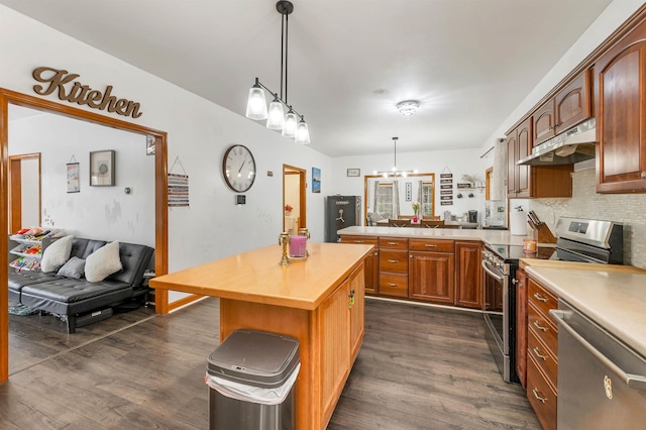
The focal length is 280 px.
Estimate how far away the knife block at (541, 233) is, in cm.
270.5
